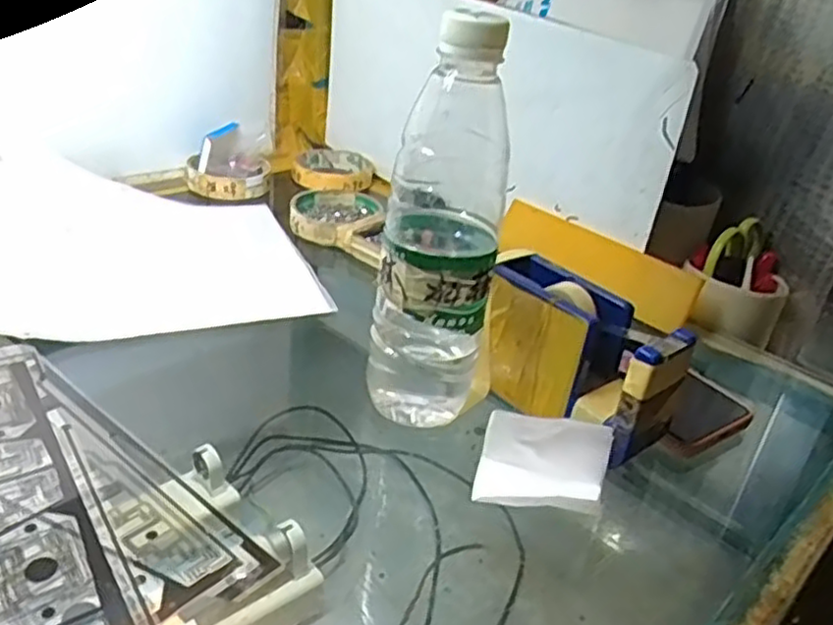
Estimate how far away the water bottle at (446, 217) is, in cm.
40.1
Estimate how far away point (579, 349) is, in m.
0.423
